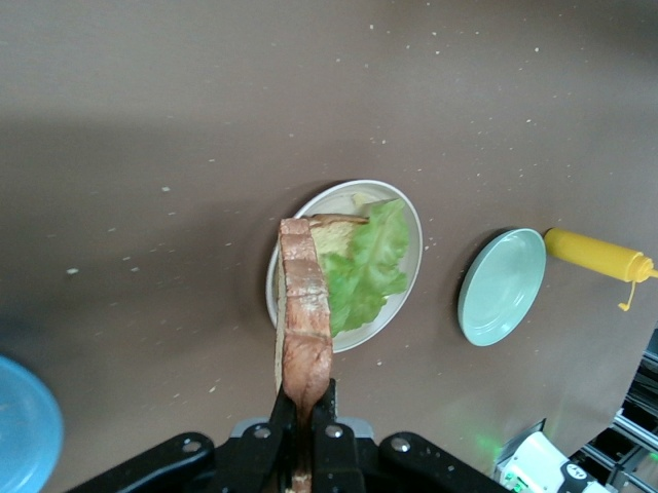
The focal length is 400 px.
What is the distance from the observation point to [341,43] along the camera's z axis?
0.362 meters

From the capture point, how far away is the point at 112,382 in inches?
13.77

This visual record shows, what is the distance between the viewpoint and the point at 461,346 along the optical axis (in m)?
0.653

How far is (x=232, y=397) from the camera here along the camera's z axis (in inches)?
16.91

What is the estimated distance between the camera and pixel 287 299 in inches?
6.09

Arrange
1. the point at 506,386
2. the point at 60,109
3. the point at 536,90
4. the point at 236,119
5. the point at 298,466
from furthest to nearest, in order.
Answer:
1. the point at 506,386
2. the point at 536,90
3. the point at 236,119
4. the point at 60,109
5. the point at 298,466

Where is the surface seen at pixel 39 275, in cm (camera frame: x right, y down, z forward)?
(-21.7, 1.8, 29.2)

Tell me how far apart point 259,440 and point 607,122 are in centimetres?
78.7

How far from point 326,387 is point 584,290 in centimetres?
90.6

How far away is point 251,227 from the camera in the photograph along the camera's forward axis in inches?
14.77

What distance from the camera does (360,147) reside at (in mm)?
413

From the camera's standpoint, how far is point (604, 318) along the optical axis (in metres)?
0.992

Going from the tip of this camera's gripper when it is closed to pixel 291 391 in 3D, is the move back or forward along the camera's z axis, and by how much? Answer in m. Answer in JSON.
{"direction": "back", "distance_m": 0.029}

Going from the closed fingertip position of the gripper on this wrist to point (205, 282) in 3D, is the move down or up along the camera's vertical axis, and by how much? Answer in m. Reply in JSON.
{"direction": "up", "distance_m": 0.033}

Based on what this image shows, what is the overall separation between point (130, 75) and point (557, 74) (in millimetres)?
547

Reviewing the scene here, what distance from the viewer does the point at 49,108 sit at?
0.264 metres

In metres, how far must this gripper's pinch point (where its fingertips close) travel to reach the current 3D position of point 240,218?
0.233

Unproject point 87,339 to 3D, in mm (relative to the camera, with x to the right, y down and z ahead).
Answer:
(-202, 73, 326)

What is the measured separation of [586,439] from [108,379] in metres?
1.486

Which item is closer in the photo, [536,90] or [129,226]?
[129,226]

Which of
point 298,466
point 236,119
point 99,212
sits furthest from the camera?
point 236,119

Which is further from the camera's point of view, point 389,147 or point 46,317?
point 389,147

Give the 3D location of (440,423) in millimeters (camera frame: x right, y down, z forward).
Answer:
(192, 308, 705)

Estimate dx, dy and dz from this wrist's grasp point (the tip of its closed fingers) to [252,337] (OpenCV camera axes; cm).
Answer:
(-7.4, 2.8, 25.3)

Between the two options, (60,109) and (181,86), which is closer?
(60,109)

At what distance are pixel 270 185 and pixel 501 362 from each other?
0.603 m

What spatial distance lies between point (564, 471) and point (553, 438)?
0.802 ft
